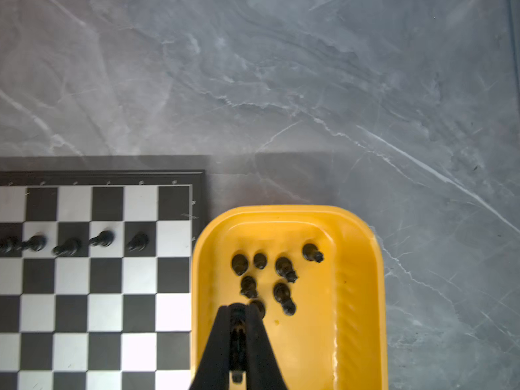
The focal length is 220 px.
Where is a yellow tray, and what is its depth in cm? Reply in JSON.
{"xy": [329, 341], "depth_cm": 24.6}
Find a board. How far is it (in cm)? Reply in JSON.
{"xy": [40, 325], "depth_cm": 23.2}
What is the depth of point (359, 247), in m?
0.209
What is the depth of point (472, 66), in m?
0.265
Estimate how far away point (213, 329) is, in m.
0.078
